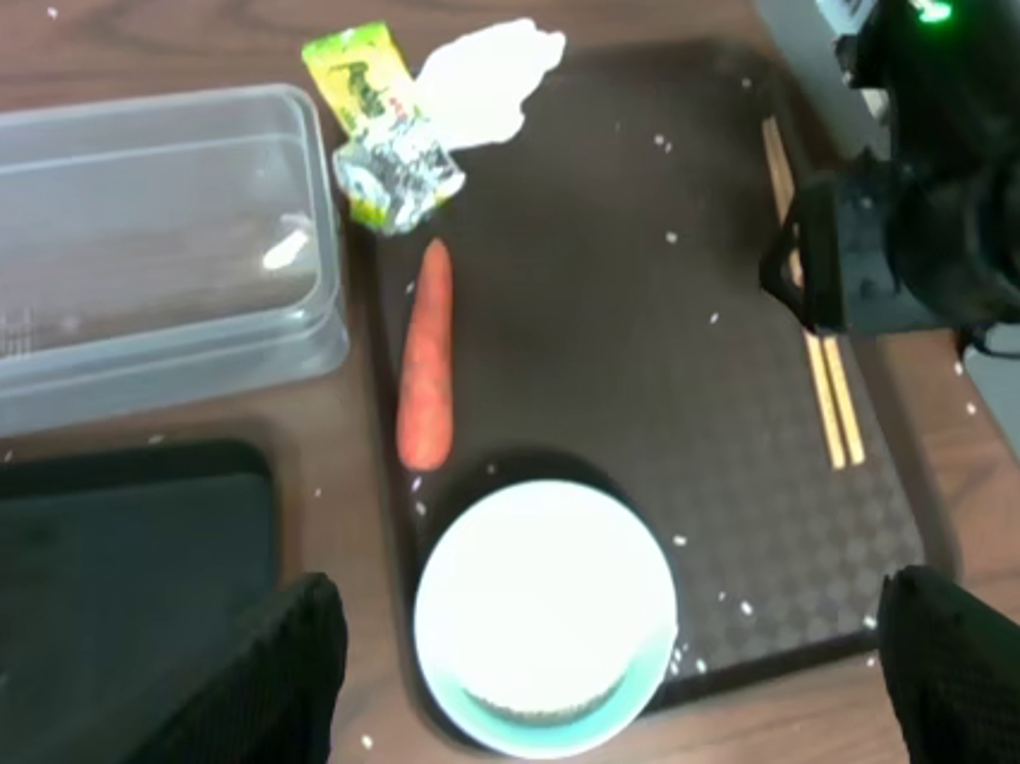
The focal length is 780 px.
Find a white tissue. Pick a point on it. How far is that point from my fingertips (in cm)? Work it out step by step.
Where the fingertips would meet: at (606, 609), depth ≈ 9.5 cm
White tissue: at (482, 70), depth ≈ 49.8 cm
Ahead = object depth - fingertip depth = 49.8 - 9.5 = 40.3 cm
Right of the fingertips ≈ -8.3 cm
Down from the fingertips ≈ -20.2 cm
Distance = √(ahead² + right² + down²) = √(40.3² + (-8.3)² + (-20.2)²) = 45.8 cm
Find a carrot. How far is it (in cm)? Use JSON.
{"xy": [425, 417], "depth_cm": 40.5}
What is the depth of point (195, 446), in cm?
41.2
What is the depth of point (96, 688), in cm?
36.4
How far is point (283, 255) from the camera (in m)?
0.458
